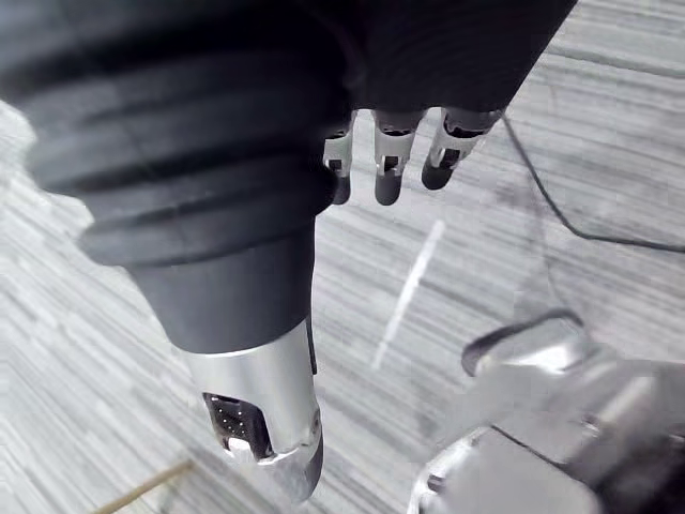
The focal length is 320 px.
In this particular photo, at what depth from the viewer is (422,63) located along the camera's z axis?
0.069 m

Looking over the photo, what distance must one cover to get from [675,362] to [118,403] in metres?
1.262

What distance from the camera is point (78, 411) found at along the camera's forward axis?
1.036 m

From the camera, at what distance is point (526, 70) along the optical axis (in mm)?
76

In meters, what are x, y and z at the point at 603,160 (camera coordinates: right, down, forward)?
(0.405, -0.164, 0.486)

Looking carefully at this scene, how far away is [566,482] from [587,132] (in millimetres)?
510

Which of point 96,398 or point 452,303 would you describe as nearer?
point 452,303

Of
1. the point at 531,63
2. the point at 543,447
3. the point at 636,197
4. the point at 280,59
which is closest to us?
the point at 280,59

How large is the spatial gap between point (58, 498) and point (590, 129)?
1.754m

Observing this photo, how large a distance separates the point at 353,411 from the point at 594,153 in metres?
0.598

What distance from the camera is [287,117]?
0.049m

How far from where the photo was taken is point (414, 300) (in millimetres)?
592

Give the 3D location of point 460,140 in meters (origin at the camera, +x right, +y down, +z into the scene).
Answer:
(0.049, -0.050, 0.125)

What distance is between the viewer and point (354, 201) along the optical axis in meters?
0.657

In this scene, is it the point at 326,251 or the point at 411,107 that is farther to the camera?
the point at 326,251

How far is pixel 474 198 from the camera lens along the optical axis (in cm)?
55.9

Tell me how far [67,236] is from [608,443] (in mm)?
1489

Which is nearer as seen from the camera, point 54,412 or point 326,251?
point 326,251

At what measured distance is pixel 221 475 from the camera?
2.547 ft

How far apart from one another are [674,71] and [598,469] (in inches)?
22.86

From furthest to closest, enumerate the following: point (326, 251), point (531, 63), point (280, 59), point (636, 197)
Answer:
point (326, 251)
point (636, 197)
point (531, 63)
point (280, 59)

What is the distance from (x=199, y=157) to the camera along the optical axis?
0.155 feet

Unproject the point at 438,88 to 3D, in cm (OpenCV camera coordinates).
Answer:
(2.4, -4.3, 7.6)
